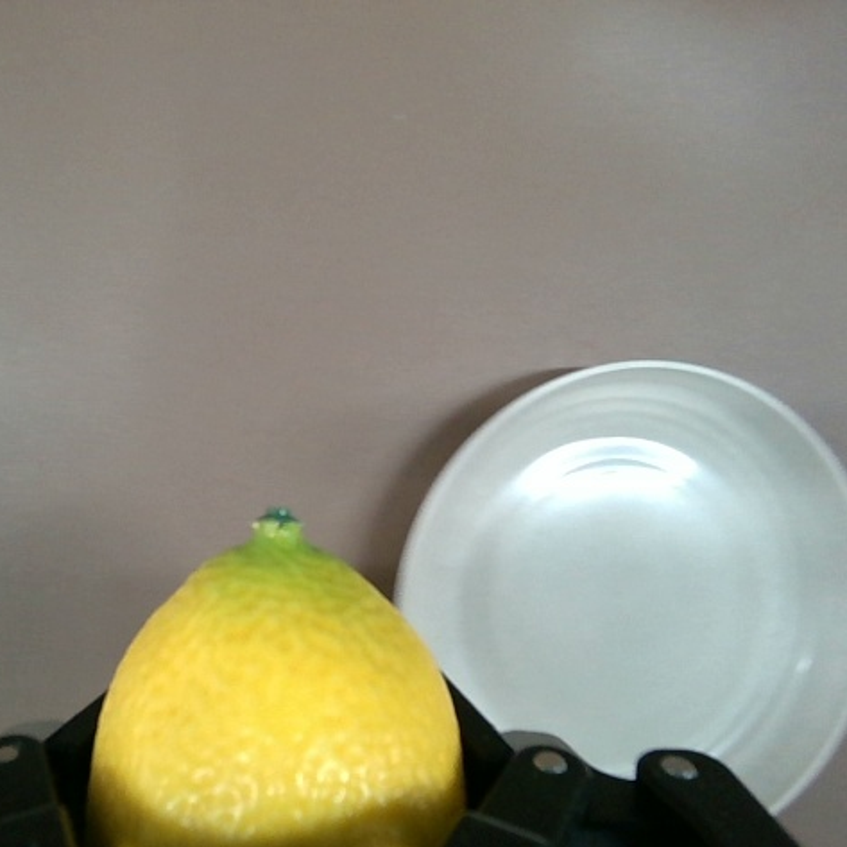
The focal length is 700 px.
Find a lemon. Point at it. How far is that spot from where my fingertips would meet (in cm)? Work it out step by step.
Where the fingertips would meet: at (293, 699), depth ≈ 16.4 cm
Lemon: at (278, 724), depth ≈ 9.5 cm
Forward = object depth - fingertip depth = 9.5 - 16.4 = -6.9 cm
Right of the fingertips ≈ 0.2 cm
Down from the fingertips ≈ -2.3 cm
Distance = sqrt(forward^2 + right^2 + down^2) = sqrt((-6.9)^2 + 0.2^2 + (-2.3)^2) = 7.3 cm
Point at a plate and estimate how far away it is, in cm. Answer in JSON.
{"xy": [640, 573], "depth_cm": 28.7}
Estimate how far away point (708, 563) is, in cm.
29.0
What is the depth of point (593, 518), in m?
0.28
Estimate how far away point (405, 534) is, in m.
0.28
